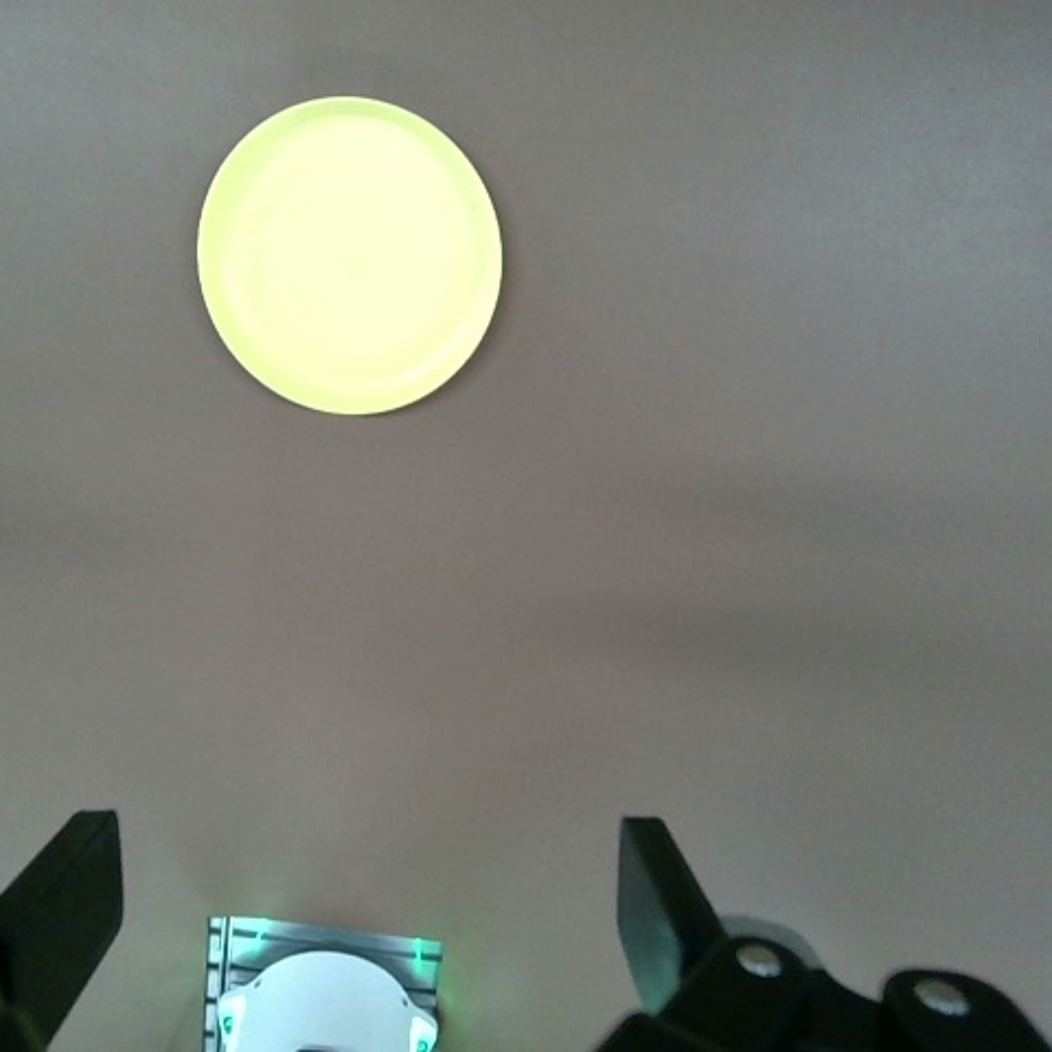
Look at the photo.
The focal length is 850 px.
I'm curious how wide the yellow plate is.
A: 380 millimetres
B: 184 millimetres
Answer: B: 184 millimetres
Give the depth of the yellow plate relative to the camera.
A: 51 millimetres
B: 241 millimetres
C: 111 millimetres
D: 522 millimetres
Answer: D: 522 millimetres
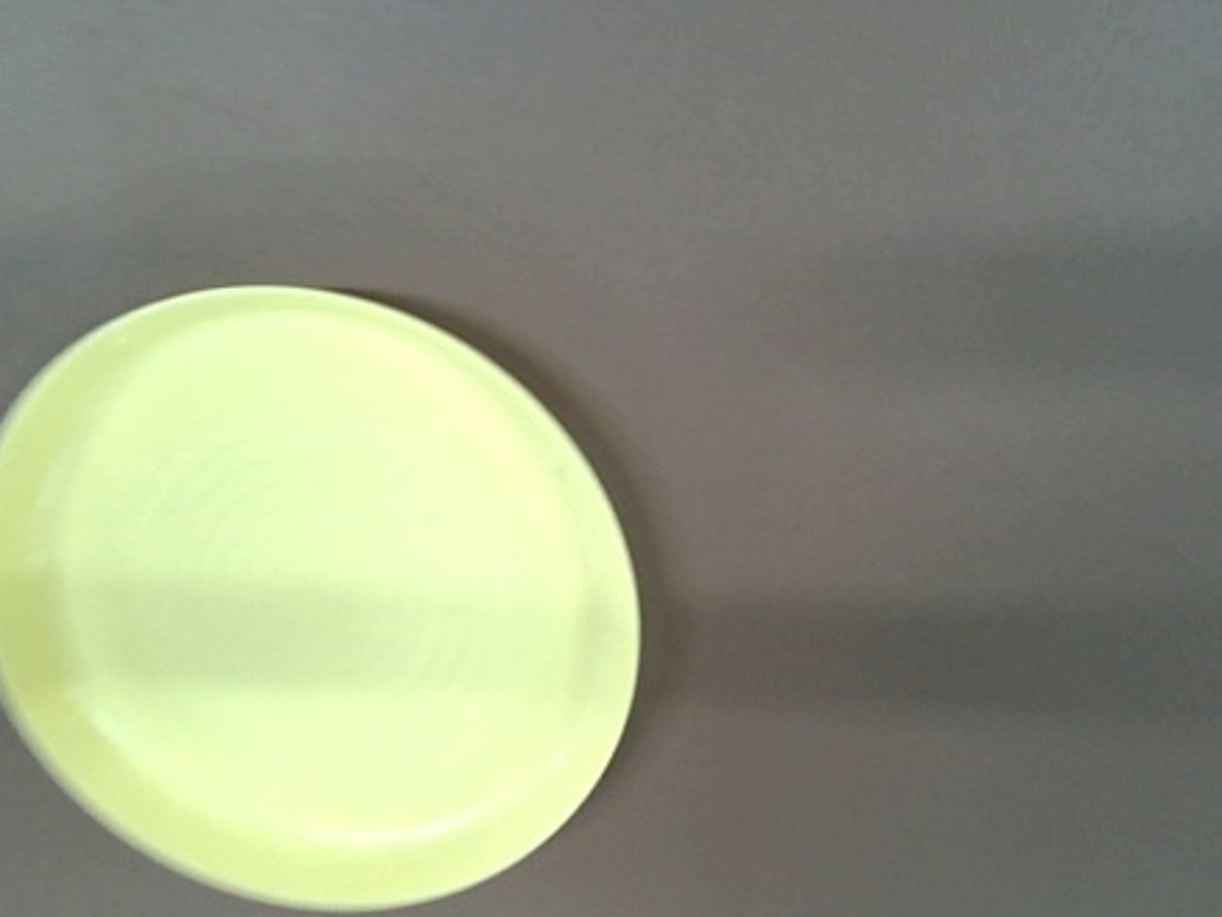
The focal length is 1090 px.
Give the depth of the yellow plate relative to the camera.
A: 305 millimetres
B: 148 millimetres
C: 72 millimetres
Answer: A: 305 millimetres
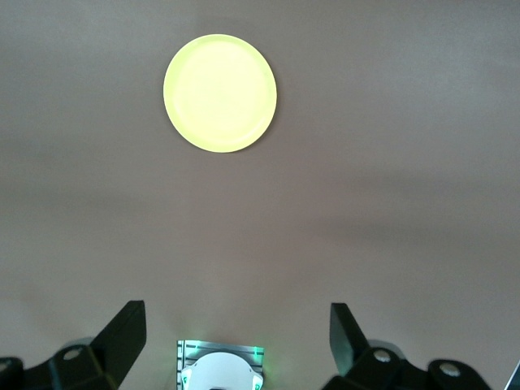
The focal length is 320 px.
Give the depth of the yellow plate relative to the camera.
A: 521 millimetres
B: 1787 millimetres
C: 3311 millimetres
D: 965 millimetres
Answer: A: 521 millimetres
